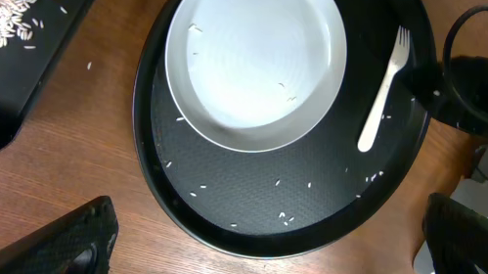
the plate at pixel column 255, row 48 left-right relation to gripper = left
the black tray at pixel column 10, row 78 separation from fingertips (cm) = 25.8
